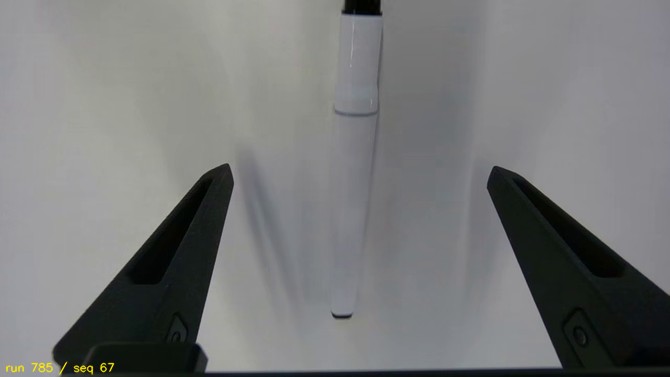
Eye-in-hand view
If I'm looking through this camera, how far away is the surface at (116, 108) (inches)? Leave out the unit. 5.3
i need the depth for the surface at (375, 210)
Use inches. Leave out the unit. 6.5
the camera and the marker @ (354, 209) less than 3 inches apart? no
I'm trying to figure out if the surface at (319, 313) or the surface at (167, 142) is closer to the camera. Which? surface at (167, 142)
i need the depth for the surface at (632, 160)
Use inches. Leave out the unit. 5.9
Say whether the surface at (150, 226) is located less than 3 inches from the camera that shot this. no
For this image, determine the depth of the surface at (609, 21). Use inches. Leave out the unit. 4.7
